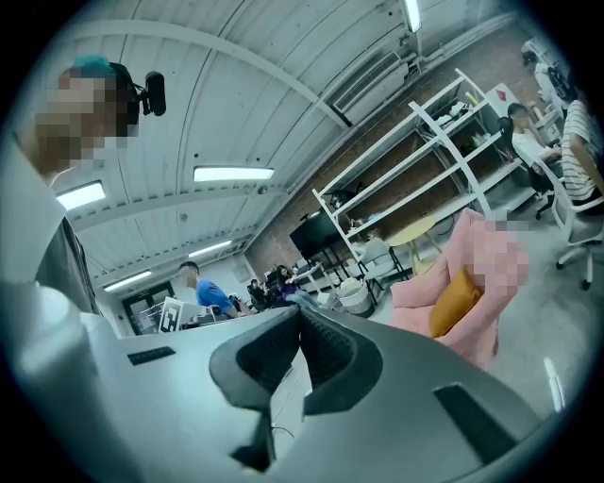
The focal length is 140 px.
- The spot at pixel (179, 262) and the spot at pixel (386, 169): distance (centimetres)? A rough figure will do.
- I get 536 centimetres.
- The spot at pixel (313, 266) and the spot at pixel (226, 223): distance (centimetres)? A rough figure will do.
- I get 248 centimetres.
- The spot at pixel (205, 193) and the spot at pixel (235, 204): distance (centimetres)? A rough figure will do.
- I get 95 centimetres.
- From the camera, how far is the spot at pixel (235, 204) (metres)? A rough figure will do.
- 2.94 metres or so.
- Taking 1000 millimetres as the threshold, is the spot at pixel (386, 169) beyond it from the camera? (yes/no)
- yes
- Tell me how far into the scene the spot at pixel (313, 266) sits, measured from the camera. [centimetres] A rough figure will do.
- I'd say 340 centimetres.
